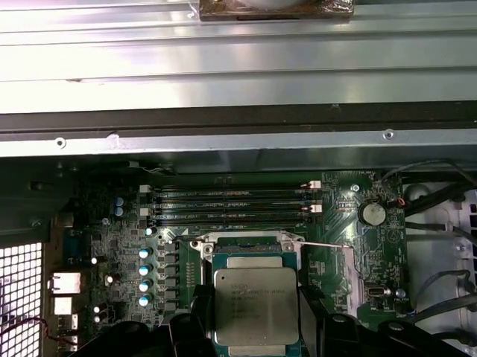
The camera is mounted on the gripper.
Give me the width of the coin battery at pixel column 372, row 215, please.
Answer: Looks like 2.3 cm.
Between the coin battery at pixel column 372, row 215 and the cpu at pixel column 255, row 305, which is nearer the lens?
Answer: The cpu is in front.
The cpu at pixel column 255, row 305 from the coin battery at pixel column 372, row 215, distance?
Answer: I get 15.8 cm.
